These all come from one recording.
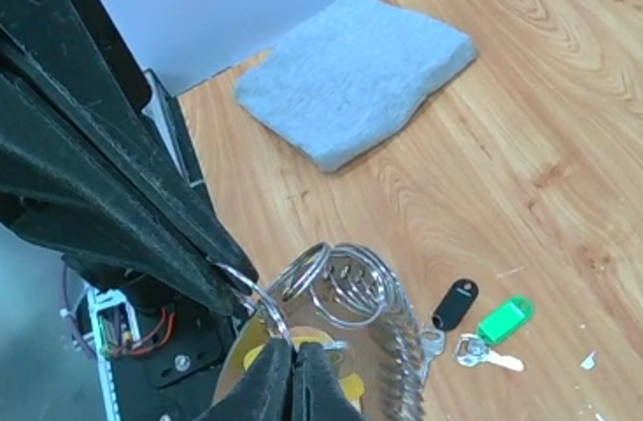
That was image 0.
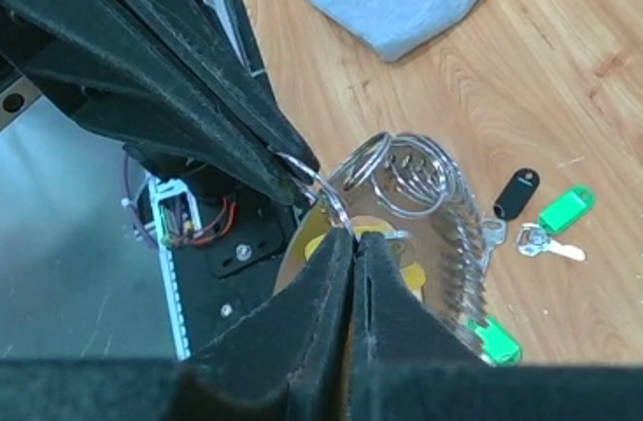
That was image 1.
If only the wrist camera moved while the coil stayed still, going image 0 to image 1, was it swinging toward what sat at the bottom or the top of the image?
the bottom

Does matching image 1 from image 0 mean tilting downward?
yes

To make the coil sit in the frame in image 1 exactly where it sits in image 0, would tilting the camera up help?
yes

